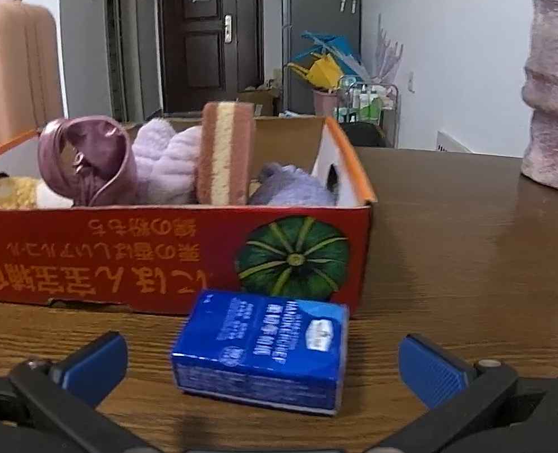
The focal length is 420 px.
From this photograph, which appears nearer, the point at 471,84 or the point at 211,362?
the point at 211,362

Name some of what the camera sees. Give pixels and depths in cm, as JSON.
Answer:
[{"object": "brown wooden table", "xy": [488, 282], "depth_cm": 26.3}, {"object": "lilac fluffy cloth", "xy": [297, 185], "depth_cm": 28.9}]

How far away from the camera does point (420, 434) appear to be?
62 mm

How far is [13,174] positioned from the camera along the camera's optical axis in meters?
0.349

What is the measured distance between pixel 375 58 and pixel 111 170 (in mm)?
2332

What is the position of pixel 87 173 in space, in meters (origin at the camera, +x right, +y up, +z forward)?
(-0.120, 0.034, 0.242)

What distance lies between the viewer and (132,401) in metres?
0.171

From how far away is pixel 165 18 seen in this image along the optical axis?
410.1 centimetres

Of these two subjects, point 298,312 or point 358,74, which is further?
point 358,74

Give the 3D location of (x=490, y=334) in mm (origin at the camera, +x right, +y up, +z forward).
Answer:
(123, -61, 215)

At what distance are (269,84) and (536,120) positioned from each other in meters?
4.210

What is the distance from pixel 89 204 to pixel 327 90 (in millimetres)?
2404

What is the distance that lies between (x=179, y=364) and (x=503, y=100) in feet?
3.482

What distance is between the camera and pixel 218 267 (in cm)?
21.3

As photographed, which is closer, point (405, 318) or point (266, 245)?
point (266, 245)

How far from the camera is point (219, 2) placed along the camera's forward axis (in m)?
4.042

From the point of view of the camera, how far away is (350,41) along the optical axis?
2.696 m

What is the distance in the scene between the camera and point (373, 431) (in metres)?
0.160
